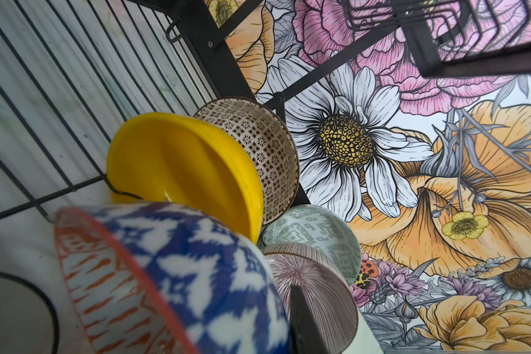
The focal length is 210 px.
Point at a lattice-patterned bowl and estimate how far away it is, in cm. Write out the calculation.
Location: (254, 126)
Edges: (225, 98), (292, 202)
Apparent size = √((292 - 225)² + (202 - 98)²) = 124 px
True size ≈ 10.1 cm
Distance = focal length × true size / apparent size = 210 × 10.1 / 124 = 17.1 cm
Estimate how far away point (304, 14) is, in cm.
31.6
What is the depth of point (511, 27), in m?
0.258
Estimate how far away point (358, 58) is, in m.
0.318
